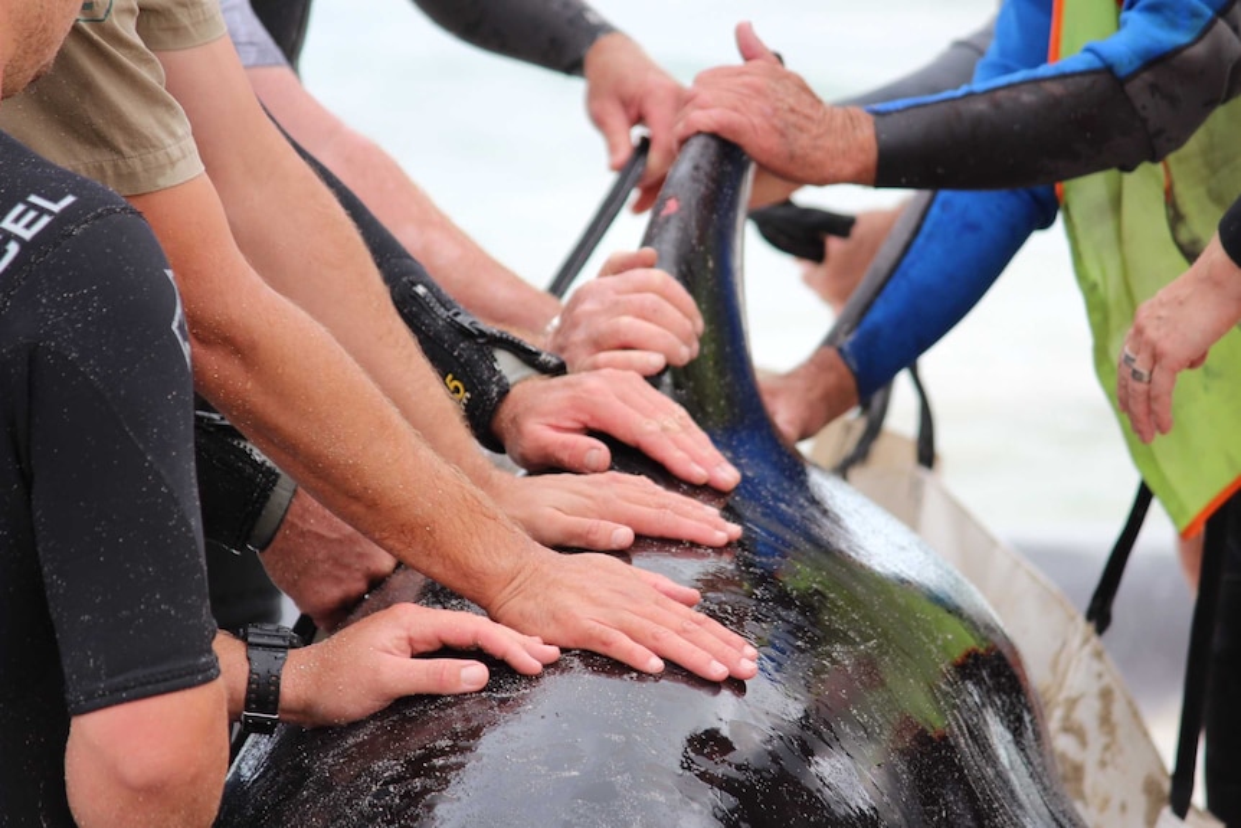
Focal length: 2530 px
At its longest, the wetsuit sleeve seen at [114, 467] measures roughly twenty-five centimetres.
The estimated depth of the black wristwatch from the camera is one hundred fifty-eight centimetres.
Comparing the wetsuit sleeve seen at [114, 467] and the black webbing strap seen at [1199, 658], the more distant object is the black webbing strap.
